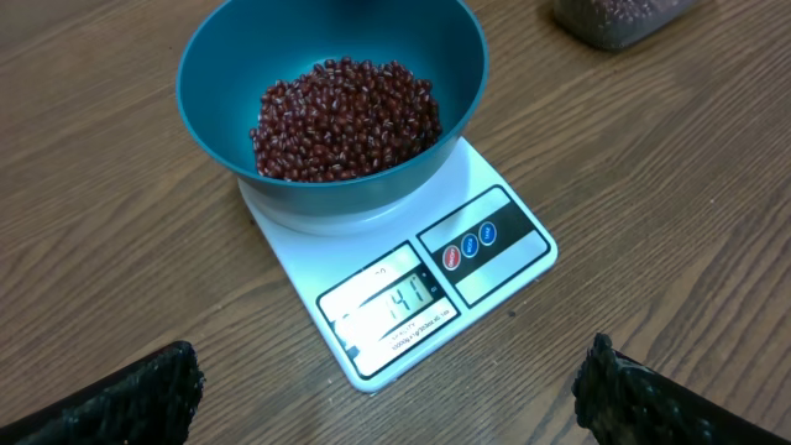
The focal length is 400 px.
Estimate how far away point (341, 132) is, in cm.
24.8
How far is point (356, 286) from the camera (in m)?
0.242
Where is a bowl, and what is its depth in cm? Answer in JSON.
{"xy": [262, 38], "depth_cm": 26.3}
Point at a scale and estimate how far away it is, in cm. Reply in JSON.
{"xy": [438, 254], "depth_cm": 25.0}
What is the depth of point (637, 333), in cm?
24.4
